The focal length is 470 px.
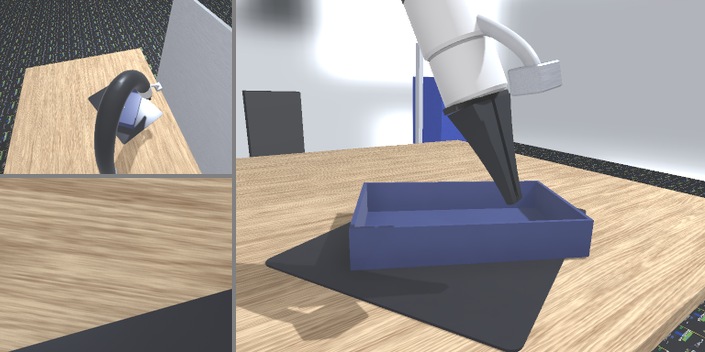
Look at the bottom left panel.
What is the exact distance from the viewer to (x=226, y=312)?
206 mm

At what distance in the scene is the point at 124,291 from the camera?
21.6 centimetres

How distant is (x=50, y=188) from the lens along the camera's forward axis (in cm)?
23.0

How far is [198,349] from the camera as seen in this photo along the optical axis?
0.204 metres
